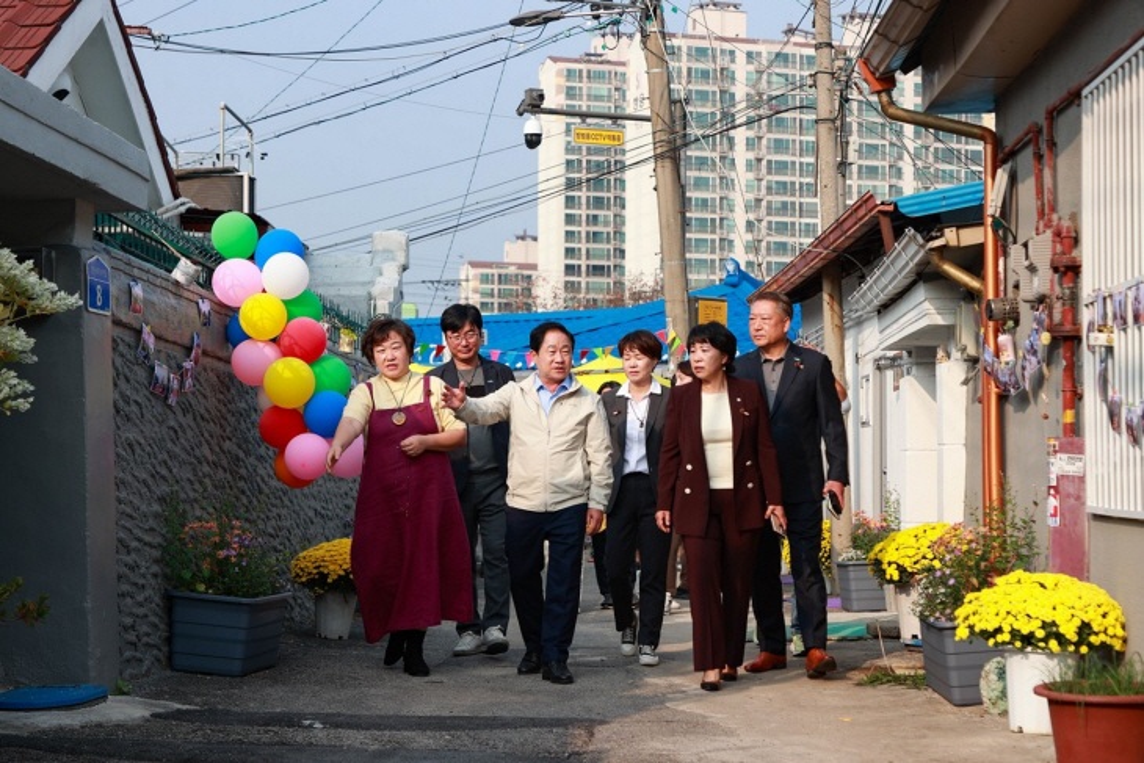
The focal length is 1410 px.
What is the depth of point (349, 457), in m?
9.391
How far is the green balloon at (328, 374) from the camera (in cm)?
945.3
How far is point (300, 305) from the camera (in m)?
9.547
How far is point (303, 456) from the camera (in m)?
9.117
